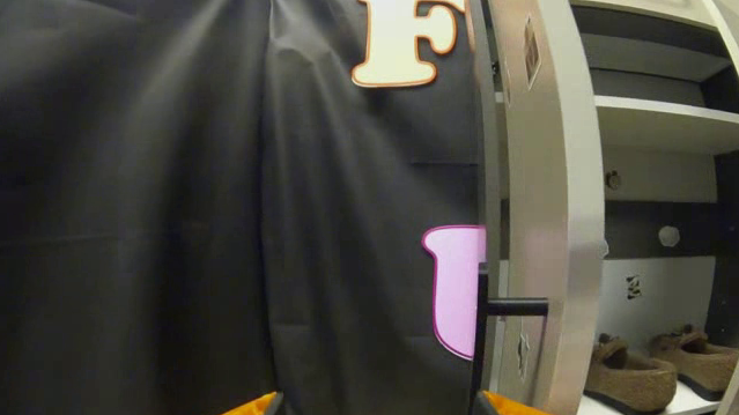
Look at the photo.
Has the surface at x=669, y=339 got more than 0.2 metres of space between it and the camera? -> yes
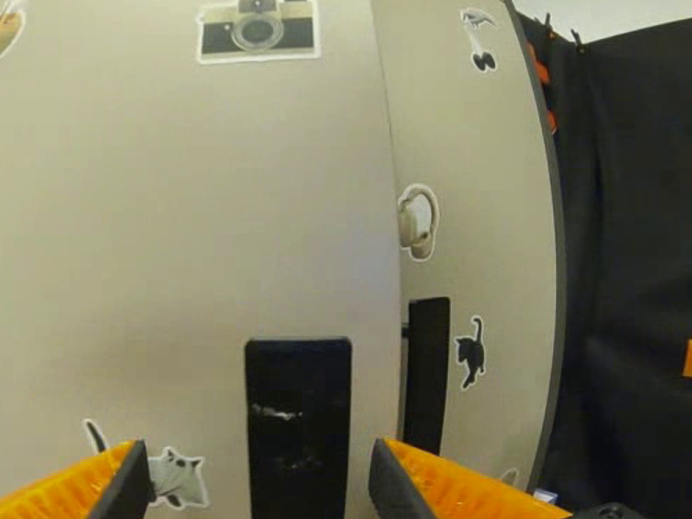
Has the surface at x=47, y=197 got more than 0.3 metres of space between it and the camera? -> no
